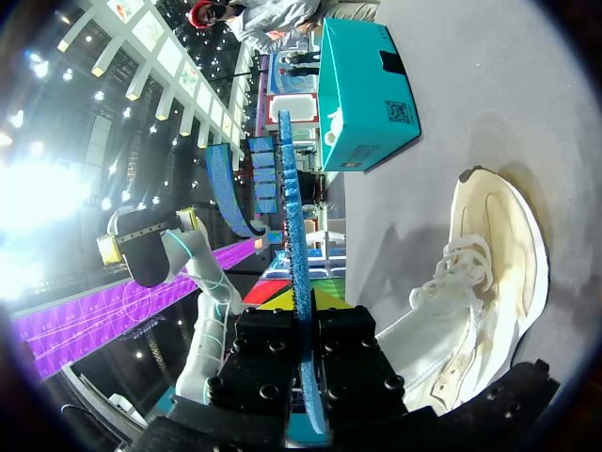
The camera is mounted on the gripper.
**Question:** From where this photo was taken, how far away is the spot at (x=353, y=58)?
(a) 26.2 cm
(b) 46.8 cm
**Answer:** (a) 26.2 cm

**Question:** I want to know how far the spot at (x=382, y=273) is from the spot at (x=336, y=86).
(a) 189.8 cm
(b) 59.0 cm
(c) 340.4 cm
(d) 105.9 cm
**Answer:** (b) 59.0 cm

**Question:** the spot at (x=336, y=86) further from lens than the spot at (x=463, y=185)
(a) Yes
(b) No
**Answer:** (a) Yes

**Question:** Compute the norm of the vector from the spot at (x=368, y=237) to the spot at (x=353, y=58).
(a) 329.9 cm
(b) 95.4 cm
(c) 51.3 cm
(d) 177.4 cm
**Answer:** (c) 51.3 cm

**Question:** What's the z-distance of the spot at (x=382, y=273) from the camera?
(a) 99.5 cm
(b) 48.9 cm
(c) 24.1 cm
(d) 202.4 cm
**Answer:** (b) 48.9 cm

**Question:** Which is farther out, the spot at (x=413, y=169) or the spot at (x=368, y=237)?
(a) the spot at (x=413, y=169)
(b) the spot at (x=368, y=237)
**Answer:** (b) the spot at (x=368, y=237)

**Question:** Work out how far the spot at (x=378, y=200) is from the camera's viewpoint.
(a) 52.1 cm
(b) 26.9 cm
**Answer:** (a) 52.1 cm

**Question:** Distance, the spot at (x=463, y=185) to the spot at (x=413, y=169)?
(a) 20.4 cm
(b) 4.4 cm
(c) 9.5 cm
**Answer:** (a) 20.4 cm

